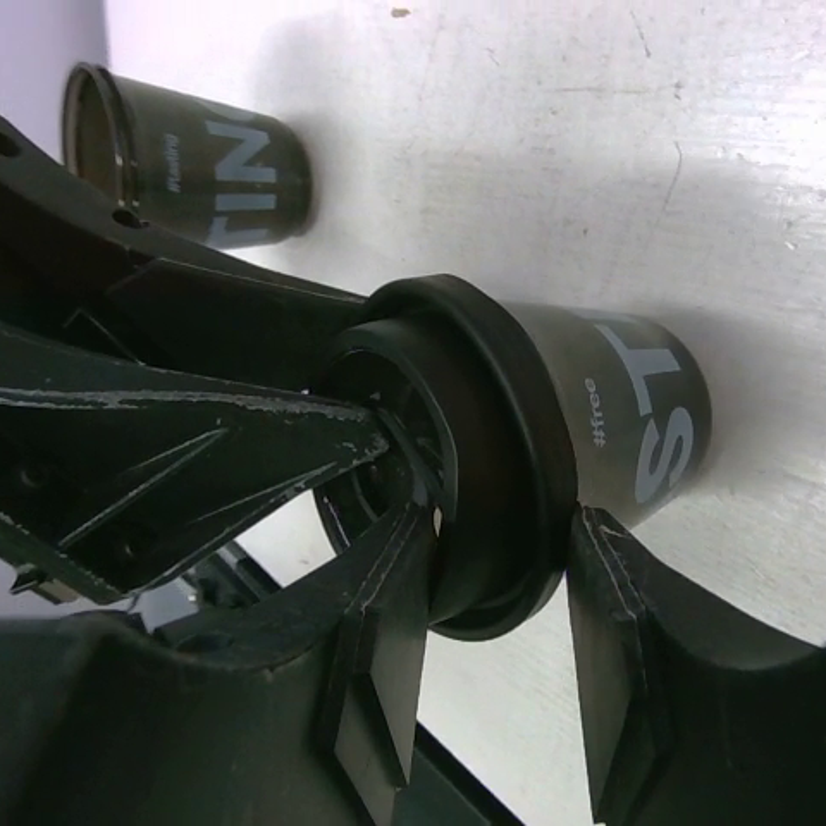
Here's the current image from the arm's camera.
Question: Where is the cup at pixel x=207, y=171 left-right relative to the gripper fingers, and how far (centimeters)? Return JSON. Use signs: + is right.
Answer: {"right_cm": -13.1}

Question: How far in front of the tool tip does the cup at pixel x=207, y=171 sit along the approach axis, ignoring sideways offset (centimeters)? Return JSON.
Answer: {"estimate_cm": 19.7}

